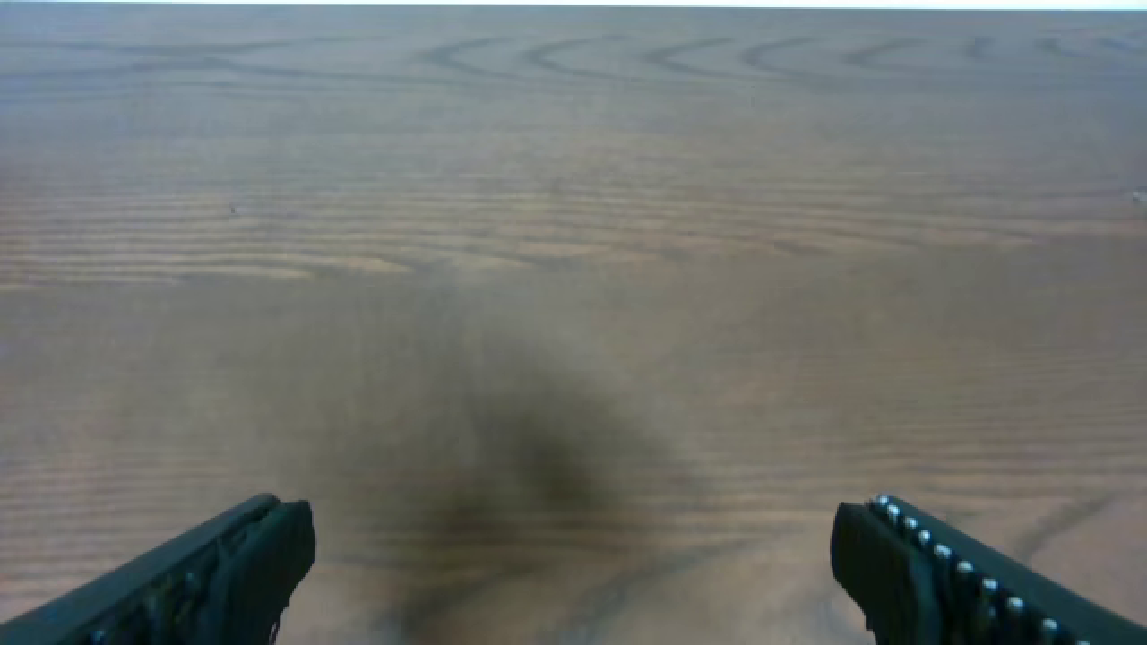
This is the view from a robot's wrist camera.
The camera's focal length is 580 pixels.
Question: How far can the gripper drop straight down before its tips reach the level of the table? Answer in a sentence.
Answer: The tips are 18.5cm up.

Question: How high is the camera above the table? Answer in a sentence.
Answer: The camera is at 28.1cm.

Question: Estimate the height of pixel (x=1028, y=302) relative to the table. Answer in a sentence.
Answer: It's 0.0cm up.

